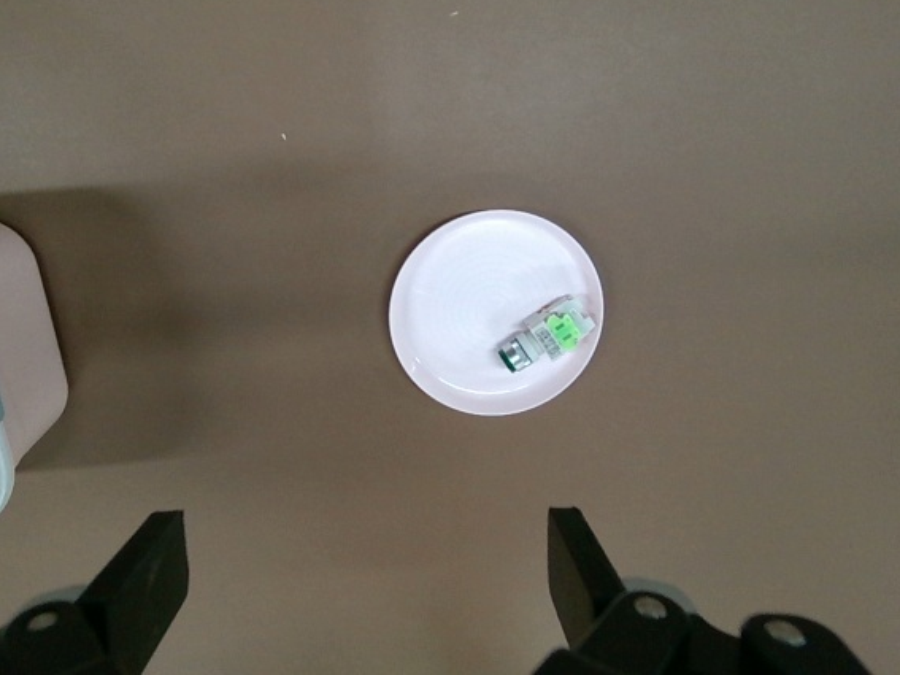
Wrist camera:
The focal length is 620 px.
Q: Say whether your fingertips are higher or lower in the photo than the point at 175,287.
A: lower
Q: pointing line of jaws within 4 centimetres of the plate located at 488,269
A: no
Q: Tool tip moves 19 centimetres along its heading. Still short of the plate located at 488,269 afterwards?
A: yes
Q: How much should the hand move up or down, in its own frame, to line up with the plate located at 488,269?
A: up: 4.0 centimetres
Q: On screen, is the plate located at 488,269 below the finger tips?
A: no
